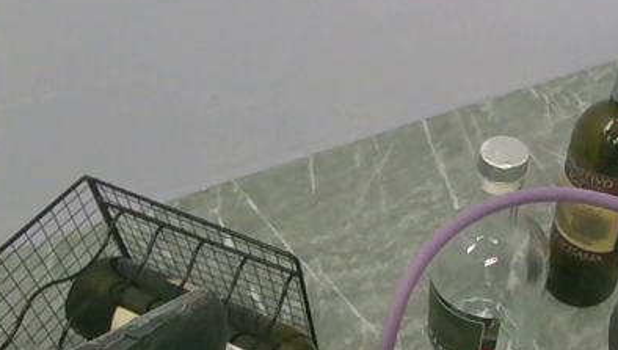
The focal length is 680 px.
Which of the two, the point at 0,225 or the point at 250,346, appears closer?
the point at 250,346

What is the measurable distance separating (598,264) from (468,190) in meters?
0.208

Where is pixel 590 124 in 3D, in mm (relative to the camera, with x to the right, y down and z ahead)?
(218, -40, 499)

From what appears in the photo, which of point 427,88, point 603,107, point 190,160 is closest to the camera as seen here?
point 603,107

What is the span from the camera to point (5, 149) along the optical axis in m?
0.683

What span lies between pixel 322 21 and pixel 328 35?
1.8cm

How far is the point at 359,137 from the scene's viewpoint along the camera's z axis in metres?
0.827

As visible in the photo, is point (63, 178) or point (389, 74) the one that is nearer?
point (63, 178)

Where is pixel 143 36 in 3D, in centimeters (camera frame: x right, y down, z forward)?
(-14.5, -12.4, 66.6)

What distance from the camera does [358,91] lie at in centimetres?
78.7

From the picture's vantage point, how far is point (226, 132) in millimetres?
756

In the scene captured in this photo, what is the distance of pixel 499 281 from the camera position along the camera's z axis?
478 millimetres

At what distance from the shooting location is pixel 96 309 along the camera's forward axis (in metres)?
0.582

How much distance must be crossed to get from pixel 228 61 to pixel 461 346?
1.210 feet

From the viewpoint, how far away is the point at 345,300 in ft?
2.123

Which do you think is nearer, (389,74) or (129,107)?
(129,107)

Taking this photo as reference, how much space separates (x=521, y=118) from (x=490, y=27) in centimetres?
12.0

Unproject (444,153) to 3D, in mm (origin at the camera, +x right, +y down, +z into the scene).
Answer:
(162, -27, 794)

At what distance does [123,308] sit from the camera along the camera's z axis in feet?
1.873

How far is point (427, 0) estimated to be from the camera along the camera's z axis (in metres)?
0.750

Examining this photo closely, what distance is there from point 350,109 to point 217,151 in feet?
0.515

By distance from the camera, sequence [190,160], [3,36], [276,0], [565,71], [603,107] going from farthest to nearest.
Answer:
[565,71] → [190,160] → [276,0] → [3,36] → [603,107]

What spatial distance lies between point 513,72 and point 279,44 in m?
0.324
